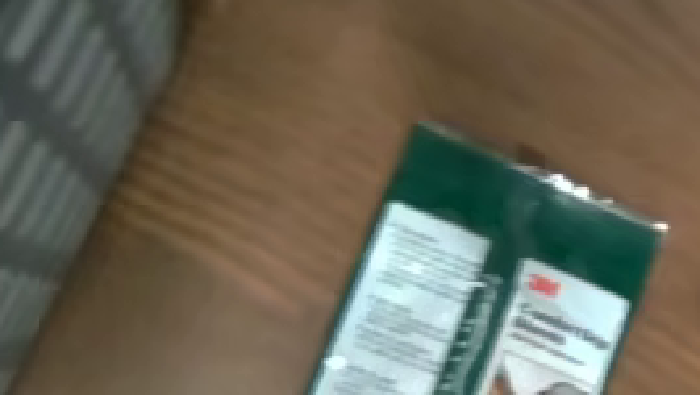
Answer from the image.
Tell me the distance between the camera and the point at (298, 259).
0.424 metres from the camera.

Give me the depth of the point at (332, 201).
The depth is 0.430 metres.

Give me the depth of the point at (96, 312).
I'd estimate 0.416 metres.

